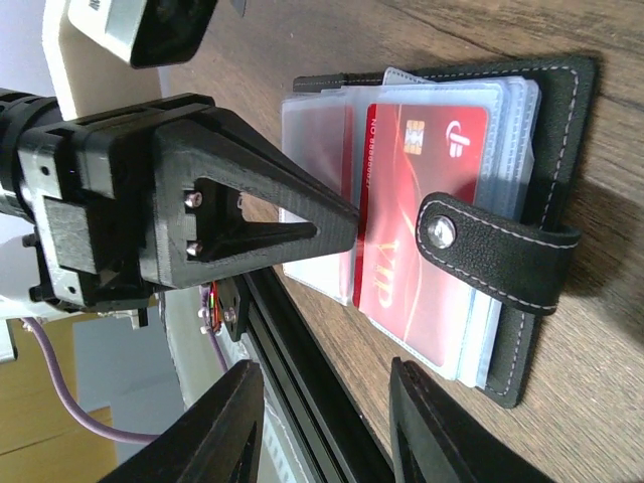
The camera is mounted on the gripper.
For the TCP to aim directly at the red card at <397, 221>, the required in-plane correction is 1.0in right and 0.7in up.
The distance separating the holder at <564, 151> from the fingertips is 3.3in.
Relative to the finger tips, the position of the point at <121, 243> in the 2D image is higher.
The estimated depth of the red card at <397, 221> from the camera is 5.7in.
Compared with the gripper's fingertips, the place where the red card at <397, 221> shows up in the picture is higher.
